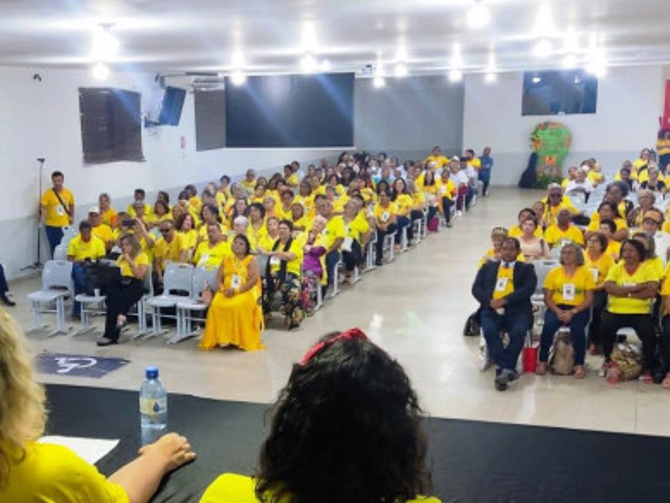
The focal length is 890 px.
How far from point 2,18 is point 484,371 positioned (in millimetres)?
4534

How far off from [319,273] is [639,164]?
963 centimetres

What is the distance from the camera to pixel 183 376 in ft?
23.7

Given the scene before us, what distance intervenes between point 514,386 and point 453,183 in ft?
35.7

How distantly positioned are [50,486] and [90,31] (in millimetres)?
5919

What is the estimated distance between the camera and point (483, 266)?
25.5 ft

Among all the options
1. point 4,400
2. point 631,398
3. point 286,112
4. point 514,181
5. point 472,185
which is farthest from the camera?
point 514,181

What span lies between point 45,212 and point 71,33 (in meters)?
5.52

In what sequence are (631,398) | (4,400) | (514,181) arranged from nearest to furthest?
(4,400)
(631,398)
(514,181)

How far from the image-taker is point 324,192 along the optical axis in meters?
13.3

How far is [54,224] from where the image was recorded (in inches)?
469

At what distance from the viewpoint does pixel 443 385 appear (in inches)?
278

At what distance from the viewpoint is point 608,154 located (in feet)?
74.4

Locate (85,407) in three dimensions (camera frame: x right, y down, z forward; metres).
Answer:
(-0.79, 0.49, 2.73)

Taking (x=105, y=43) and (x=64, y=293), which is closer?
(x=105, y=43)

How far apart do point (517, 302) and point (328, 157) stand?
1737 centimetres

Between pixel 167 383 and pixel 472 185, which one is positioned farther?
pixel 472 185

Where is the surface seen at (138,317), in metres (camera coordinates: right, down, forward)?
(-2.05, 0.69, 9.11)

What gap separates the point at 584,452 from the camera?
2487 mm

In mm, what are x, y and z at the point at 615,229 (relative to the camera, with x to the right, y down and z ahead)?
(2670, -179, 9058)

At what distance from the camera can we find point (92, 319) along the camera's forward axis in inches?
369

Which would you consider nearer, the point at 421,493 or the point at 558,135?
the point at 421,493

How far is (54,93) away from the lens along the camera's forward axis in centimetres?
1270
